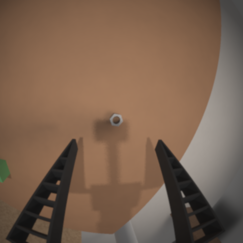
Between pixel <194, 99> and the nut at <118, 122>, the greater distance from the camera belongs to pixel <194, 99>.
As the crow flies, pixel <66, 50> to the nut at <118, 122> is 12.5 centimeters.
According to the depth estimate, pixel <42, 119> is 14.0 centimeters from the camera.
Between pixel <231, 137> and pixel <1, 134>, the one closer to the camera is pixel <1, 134>.
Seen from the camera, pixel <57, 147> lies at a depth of 15.5 centimeters.
